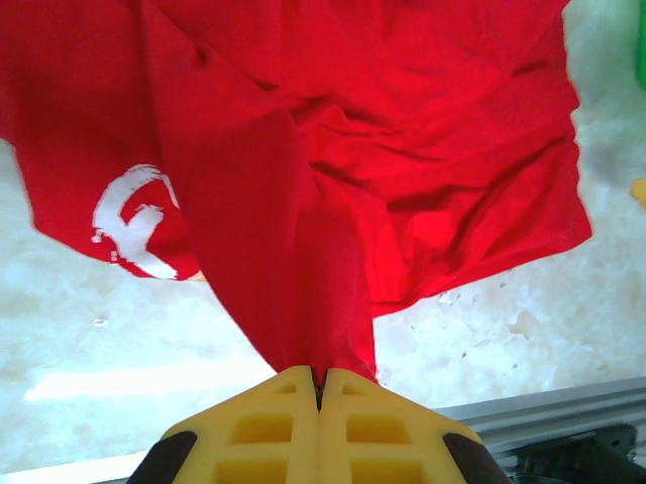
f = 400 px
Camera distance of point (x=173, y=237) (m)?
0.226 metres
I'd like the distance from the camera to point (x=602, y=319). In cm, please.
44.6 centimetres
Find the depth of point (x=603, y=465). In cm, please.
41.2 centimetres
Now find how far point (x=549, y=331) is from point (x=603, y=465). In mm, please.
153 millimetres
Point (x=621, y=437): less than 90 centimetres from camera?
Yes
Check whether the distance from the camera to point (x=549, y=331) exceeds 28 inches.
No
